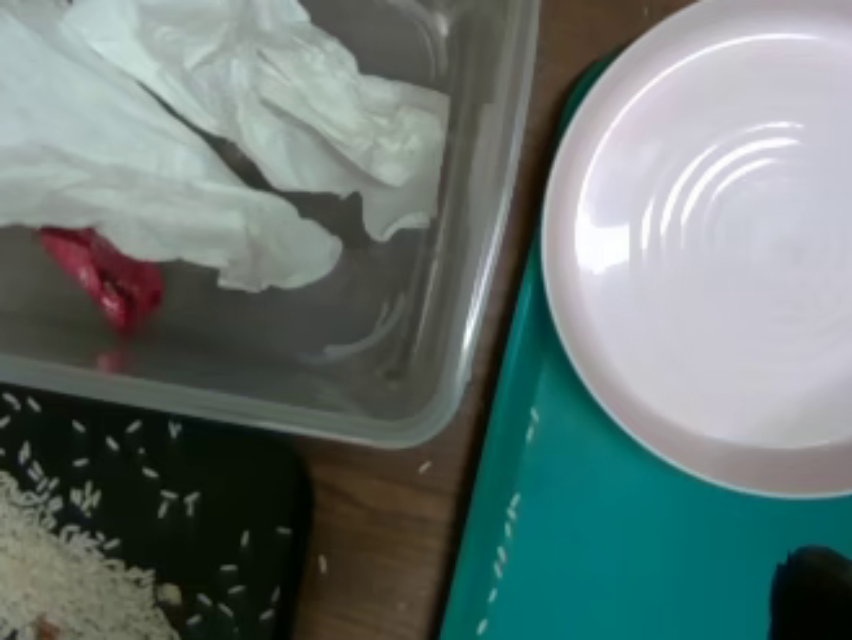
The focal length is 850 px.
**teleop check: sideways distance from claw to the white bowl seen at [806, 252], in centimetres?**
16.6 centimetres to the right

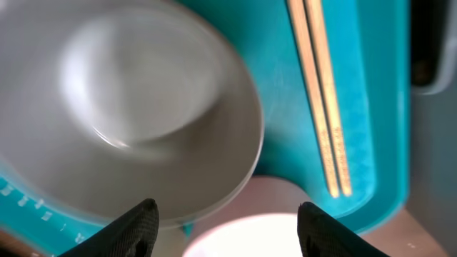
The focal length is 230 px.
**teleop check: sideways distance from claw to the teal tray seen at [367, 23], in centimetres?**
7.6 centimetres to the right

